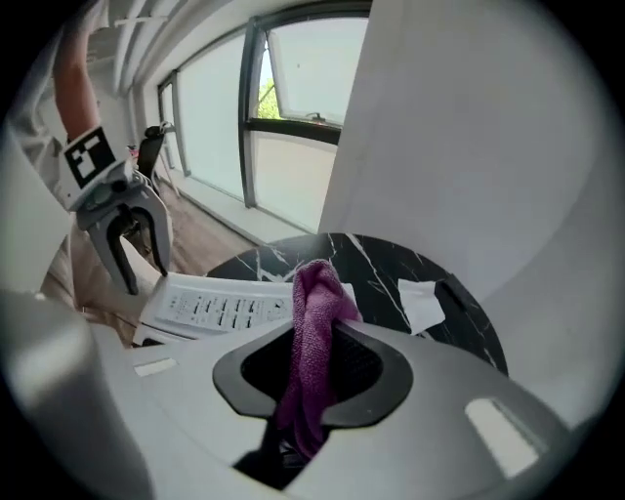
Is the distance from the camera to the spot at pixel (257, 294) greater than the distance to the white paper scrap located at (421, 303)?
no

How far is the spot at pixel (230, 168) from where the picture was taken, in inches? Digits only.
55.2

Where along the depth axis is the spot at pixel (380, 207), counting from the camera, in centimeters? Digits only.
58.3

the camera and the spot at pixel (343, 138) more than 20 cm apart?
yes

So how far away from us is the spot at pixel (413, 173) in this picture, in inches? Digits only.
17.4

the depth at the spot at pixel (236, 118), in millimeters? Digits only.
989

